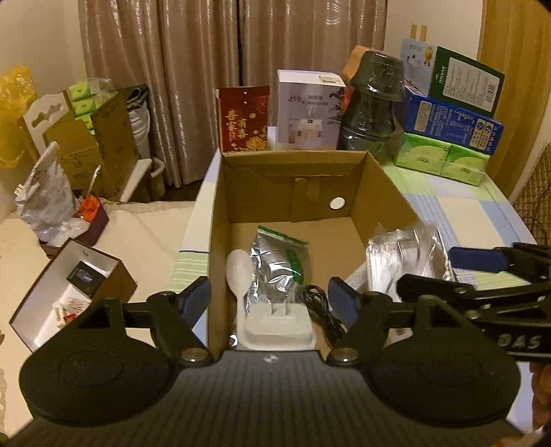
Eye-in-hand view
Out of point (380, 146) and point (420, 346), which is closer in?
Answer:
Point (420, 346).
How much further from the camera does point (190, 139) appear to be than point (337, 99)? I need it in cm. Roughly is fine. Spell it out.
Answer:
One hundred seven centimetres.
Distance from camera: which is greater, point (187, 38) or point (110, 311)?
Answer:
Point (187, 38).
What depth would a depth sensor at the camera report for point (355, 35)? I need it in cm. Roughly is fine. Spell it out.
Answer:
One hundred eleven centimetres.
